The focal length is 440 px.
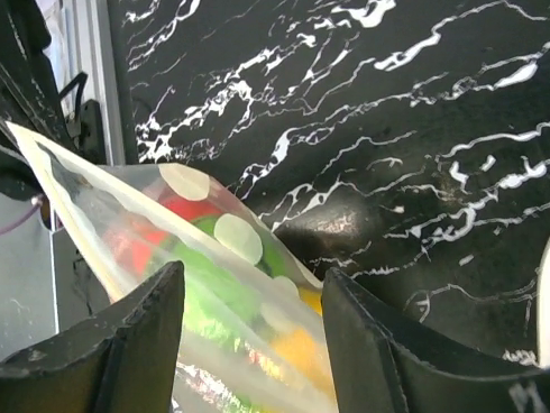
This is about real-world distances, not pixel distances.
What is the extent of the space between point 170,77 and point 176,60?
2.2 cm

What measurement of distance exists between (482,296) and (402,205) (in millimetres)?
84

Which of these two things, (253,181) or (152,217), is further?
(253,181)

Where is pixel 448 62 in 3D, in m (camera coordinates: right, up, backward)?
(0.131, 0.109, -0.341)

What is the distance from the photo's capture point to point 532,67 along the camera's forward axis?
0.31 meters

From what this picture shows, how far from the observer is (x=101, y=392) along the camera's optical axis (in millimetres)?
71

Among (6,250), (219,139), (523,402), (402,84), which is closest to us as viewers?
(523,402)

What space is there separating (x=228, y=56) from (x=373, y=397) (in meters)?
0.42

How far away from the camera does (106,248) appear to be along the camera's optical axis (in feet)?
0.49

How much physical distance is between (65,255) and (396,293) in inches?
15.90

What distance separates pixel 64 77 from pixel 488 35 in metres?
0.53

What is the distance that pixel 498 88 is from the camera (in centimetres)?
32.0

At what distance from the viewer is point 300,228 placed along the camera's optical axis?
14.90 inches

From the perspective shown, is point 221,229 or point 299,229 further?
point 299,229

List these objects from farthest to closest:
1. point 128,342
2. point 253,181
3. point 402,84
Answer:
point 253,181
point 402,84
point 128,342

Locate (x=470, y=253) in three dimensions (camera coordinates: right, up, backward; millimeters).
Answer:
(135, -32, -309)

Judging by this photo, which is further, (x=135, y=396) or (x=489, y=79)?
(x=489, y=79)

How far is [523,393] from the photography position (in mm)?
43

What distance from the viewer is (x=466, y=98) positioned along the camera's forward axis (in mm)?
329

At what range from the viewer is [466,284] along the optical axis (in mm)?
307

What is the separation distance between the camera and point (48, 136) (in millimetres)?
155

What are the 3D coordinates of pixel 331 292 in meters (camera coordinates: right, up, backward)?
(0.017, -0.025, -0.131)

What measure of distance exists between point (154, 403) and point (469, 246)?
10.38 inches
